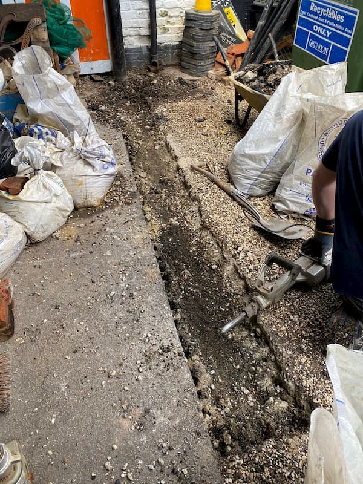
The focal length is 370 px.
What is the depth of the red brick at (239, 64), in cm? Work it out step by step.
Endpoints: (240, 56), (237, 70)
True span: about 22.3 cm
Span in the image = sqrt((240 - 237)^2 + (70 - 56)^2) = 14 px
Depth = focal length * true span / span in the image = 370 * 22.3 / 14 = 589.4 cm
